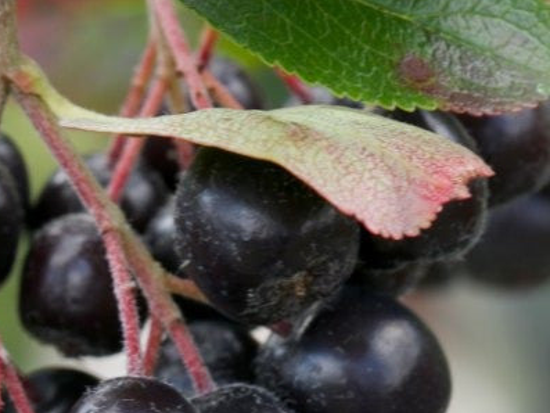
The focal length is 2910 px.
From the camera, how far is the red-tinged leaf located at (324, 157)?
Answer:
6.4 in.
